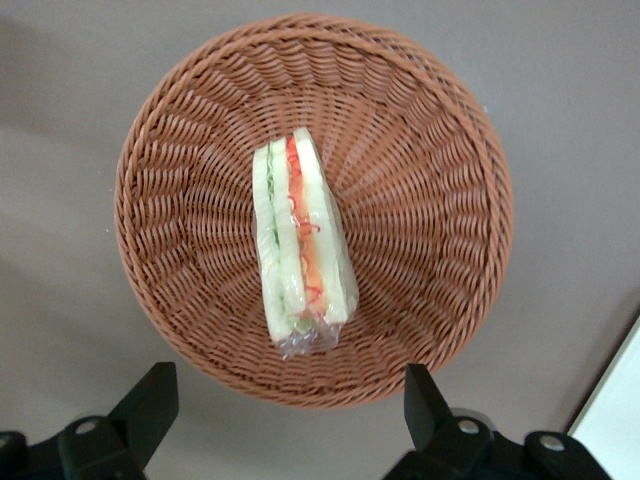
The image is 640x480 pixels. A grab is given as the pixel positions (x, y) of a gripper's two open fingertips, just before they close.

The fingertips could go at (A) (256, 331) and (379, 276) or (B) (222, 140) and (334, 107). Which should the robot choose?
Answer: A

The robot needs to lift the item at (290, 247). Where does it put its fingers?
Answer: [[248, 293], [363, 258]]

